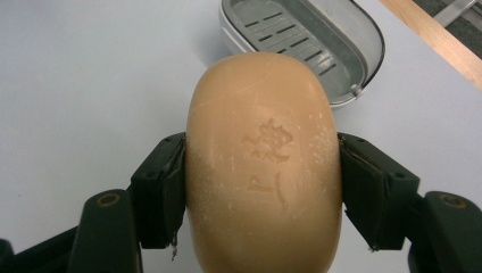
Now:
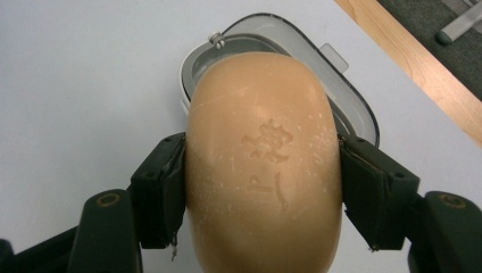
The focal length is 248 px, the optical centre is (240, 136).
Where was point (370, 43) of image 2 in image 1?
out of view
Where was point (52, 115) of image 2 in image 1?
[103, 56]
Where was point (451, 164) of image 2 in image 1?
[444, 93]
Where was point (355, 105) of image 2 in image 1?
[363, 26]
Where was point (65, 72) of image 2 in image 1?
[111, 22]
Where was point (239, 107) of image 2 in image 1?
moved
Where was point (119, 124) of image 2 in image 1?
[161, 63]
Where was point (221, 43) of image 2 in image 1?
out of view
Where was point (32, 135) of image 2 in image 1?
[87, 72]
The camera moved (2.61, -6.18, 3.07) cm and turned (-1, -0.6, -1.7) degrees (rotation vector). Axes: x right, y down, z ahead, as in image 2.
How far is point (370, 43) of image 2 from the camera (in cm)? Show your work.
Same point in image 1: out of view, so can't triangulate
Depth by eye ≈ 22.7 cm
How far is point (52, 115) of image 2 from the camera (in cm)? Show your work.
Same point in image 1: (103, 56)
Lens distortion: small
Without the rotation = (103, 56) rotated by (1, 0.6, 1.7) degrees = (108, 48)
Disparity in y = 48 - 115 = -67 px
Pixels from centre = 48 - 136 = -88 px
Depth = (focal length * move down - pixels from centre * move ahead) / disparity = (248 * (-6.18) - (-88) * 3.07) / (-67) = (-1532.64 - (-270.16)) / (-67) = -1262.48 / (-67) = 18.8 cm
